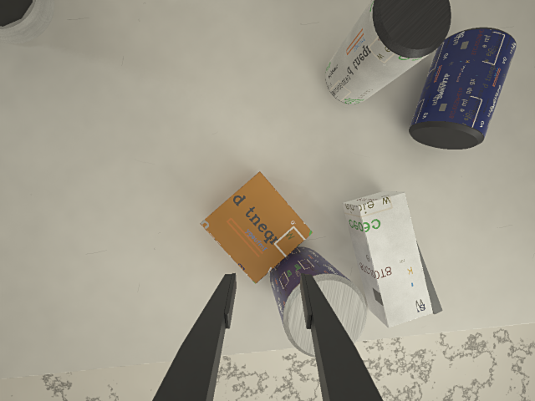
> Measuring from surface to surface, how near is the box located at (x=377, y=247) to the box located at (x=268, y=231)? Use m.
0.055
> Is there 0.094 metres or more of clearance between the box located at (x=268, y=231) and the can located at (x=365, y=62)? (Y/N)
Y.
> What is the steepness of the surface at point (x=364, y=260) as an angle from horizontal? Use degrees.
90
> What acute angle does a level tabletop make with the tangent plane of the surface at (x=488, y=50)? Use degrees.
16
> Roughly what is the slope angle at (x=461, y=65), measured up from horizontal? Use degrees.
44
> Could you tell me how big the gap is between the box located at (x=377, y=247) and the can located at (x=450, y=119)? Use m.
0.073
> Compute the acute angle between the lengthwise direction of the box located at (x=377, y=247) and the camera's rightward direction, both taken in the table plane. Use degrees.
75
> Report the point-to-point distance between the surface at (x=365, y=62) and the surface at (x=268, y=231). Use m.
0.186
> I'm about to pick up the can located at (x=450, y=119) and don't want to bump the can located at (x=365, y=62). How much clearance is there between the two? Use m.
0.047
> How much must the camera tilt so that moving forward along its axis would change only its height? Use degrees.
6
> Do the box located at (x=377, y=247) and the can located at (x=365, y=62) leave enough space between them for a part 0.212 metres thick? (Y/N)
N.
